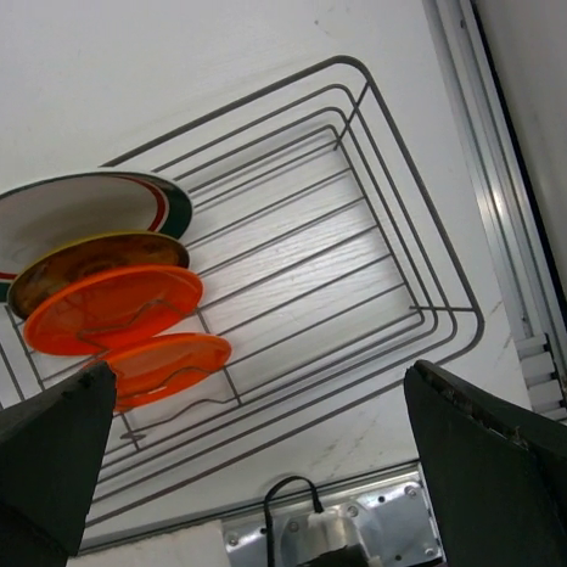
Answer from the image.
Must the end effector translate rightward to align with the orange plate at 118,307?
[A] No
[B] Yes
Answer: A
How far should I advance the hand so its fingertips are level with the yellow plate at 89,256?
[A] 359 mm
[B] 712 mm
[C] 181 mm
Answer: C
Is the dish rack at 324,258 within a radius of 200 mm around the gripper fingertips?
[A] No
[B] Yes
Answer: A
